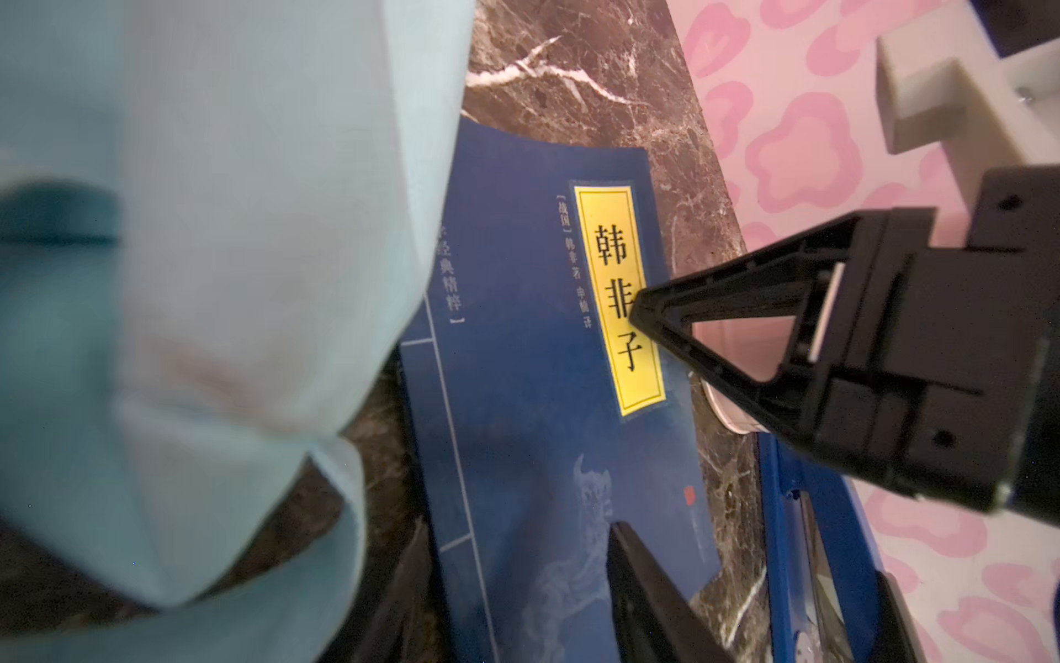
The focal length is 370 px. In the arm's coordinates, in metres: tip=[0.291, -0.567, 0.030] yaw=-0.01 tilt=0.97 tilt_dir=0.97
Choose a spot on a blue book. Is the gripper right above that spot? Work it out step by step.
Blue book: at (550, 404)
Going straight down, the gripper lands at: (481, 536)
Gap right in the image ≈ 0.024 m
Gap up in the image ≈ 0.035 m
Image right, in the arm's axes = (cos(yaw), sin(yaw)) = (cos(-0.01), sin(-0.01)) = (1.000, -0.010)
Image up, in the arm's axes = (-sin(yaw), cos(yaw)) = (0.010, 1.000)
Move = gap right × image right + gap up × image up = 0.024 × (1.000, -0.010) + 0.035 × (0.010, 1.000) = (0.024, 0.035) m
New position = tip + move = (0.291, -0.567) + (0.024, 0.035) = (0.315, -0.532) m
Distance to move = √(0.024² + 0.035²) = 0.042 m
Lined up (within 0.02 m)? 0.042 ≥ 0.02, so no
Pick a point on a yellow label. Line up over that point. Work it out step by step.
Yellow label: at (605, 203)
Going straight down, the gripper lands at: (481, 536)
Gap right in the image ≈ 0.054 m
Gap up in the image ≈ 0.118 m
Image right, in the arm's axes = (cos(yaw), sin(yaw)) = (cos(-0.01), sin(-0.01)) = (1.000, -0.010)
Image up, in the arm's axes = (-sin(yaw), cos(yaw)) = (0.010, 1.000)
Move = gap right × image right + gap up × image up = 0.054 × (1.000, -0.010) + 0.118 × (0.010, 1.000) = (0.055, 0.117) m
New position = tip + move = (0.291, -0.567) + (0.055, 0.117) = (0.346, -0.450) m
Distance to move = √(0.055² + 0.117²) = 0.129 m
Lined up before moving (within 0.02 m)? 0.129 ≥ 0.02, so no
